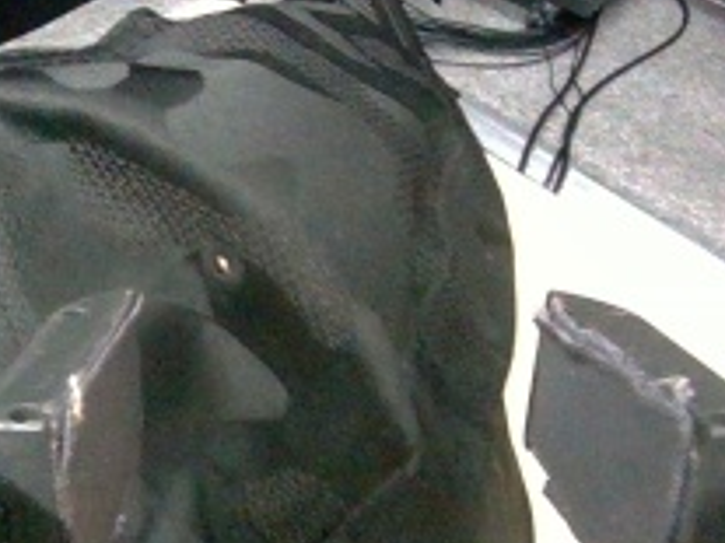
Tell me how far into the scene the cap at (99, 225) sits, measured from the camera. (Unit: millimeters) Number only.

122

Can you tell how far the point at (691, 78) is from the camera, in millimeters? Number only.

1604

the point at (211, 334) further from lens than the point at (534, 33)
True or false?

false

Which is farther away in this picture, the point at (719, 106) or the point at (355, 495)?

point at (719, 106)

Need depth of the point at (302, 478) from the camera. (Unit: millimeters) Number only.

123

What is the distance between the camera and the point at (194, 492), in millimeters? Number only.

120

